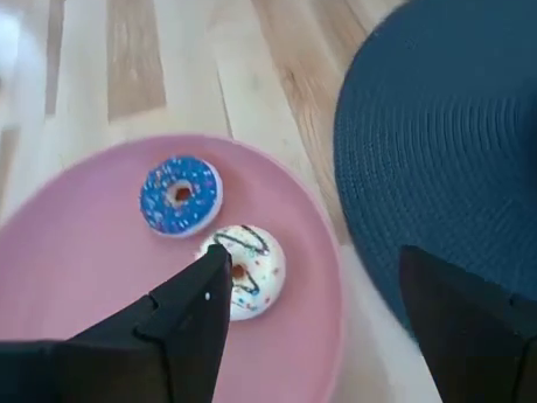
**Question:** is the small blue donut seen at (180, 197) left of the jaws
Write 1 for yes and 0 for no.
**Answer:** 1

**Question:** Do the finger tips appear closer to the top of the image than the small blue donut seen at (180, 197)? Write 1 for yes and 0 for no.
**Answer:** 0

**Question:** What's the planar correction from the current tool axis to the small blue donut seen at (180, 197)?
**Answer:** left: 66 millimeters, down: 21 millimeters

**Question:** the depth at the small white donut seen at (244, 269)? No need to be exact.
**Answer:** 190 millimeters

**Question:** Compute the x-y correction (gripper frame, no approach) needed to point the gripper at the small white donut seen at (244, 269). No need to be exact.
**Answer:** left: 28 millimeters, down: 46 millimeters

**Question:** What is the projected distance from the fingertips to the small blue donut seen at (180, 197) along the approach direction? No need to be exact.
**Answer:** 104 millimeters

